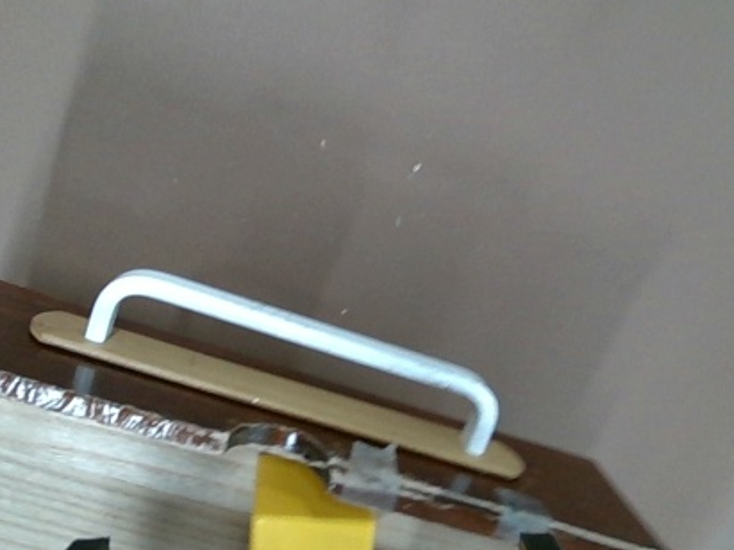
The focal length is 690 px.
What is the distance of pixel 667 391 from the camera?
46.0 centimetres

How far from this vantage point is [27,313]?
0.269 metres

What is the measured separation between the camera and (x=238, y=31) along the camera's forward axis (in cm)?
36.8

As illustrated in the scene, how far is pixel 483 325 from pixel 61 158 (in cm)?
26.4

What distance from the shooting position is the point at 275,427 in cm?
25.4

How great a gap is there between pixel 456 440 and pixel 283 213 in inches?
6.88

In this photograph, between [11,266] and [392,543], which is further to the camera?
[11,266]

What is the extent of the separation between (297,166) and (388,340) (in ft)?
0.394

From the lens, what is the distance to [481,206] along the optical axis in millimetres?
409

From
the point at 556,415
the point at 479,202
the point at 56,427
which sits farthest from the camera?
the point at 556,415

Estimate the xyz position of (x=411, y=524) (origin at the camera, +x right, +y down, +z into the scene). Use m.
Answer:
(0.021, 0.119, 0.327)

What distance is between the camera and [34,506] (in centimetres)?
30.7

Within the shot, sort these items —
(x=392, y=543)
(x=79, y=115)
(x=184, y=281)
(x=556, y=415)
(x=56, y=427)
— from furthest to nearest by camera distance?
(x=556, y=415), (x=79, y=115), (x=392, y=543), (x=56, y=427), (x=184, y=281)

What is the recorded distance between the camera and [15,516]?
12.09 inches

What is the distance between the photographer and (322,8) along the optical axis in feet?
1.207

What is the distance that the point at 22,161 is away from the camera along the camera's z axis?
14.87 inches

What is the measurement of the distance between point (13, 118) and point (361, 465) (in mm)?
272

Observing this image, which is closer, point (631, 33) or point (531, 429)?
point (631, 33)

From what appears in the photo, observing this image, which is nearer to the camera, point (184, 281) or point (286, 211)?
point (184, 281)

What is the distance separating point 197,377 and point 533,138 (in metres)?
0.242

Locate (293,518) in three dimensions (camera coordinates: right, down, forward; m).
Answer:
(-0.028, 0.095, 0.265)

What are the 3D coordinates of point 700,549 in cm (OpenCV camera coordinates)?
(24.7, 20.3, 50.3)

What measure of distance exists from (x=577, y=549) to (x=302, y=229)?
0.229 metres
